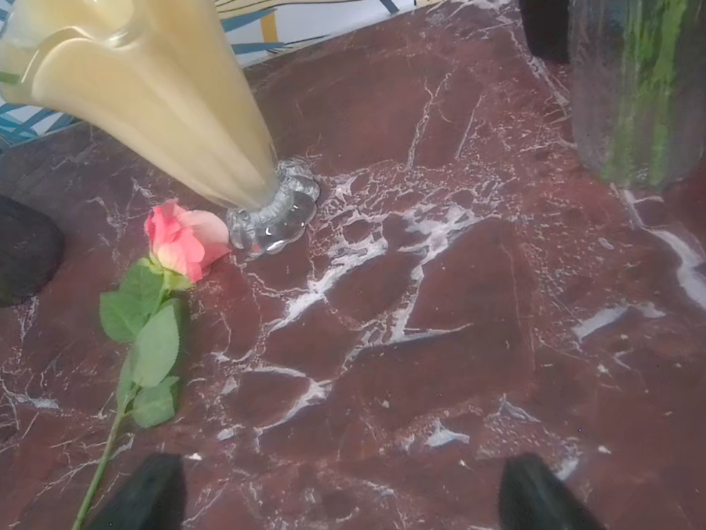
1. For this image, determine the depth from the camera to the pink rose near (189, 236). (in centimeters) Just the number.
40.7
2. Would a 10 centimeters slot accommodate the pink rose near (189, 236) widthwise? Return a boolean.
true
